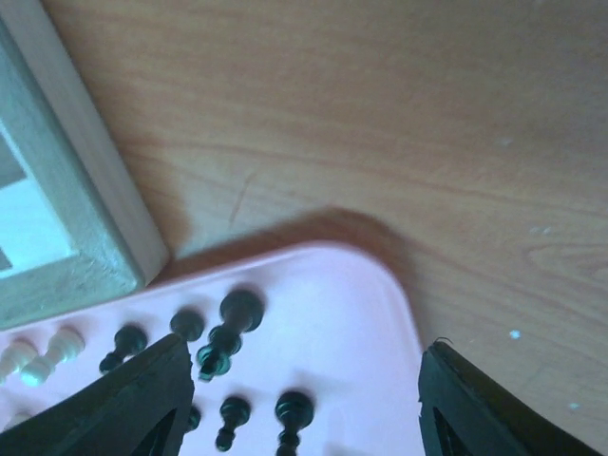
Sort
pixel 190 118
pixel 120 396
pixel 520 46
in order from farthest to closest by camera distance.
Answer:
pixel 190 118, pixel 520 46, pixel 120 396

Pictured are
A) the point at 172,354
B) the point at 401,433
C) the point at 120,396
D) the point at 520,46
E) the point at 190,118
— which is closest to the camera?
the point at 120,396

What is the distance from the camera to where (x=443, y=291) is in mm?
156

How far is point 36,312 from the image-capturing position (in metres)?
0.159

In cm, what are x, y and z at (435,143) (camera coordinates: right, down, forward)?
(4.8, -3.0, 13.5)

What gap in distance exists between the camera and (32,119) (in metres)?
0.126

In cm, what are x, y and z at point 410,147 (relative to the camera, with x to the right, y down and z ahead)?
(3.9, -2.9, 13.7)

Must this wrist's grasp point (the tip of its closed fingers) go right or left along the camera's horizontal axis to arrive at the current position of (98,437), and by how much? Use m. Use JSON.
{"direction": "left", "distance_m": 0.036}

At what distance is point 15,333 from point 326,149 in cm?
18.8

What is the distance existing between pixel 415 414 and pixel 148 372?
5.68 inches

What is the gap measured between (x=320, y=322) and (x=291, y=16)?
0.122m

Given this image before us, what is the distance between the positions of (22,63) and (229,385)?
159 millimetres

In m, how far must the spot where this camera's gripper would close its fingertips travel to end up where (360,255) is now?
0.055

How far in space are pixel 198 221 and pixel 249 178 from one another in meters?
0.031

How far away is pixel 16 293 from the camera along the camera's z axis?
15.6cm

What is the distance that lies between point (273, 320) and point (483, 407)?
117 millimetres

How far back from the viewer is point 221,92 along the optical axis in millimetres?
139

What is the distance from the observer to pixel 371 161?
0.141 m

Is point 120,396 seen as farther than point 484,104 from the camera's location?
No

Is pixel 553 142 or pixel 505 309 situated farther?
pixel 505 309

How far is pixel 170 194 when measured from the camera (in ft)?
0.516

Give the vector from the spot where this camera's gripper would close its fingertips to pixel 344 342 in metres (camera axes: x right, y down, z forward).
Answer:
(0.017, 0.018, 0.073)

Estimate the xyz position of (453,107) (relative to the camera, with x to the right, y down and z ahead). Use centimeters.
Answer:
(5.2, -4.2, 13.0)

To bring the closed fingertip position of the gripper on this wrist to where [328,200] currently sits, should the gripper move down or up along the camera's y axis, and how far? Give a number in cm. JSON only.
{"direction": "up", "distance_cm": 4.4}

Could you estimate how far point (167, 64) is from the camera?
0.453 ft

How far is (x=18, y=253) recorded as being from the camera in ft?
0.487
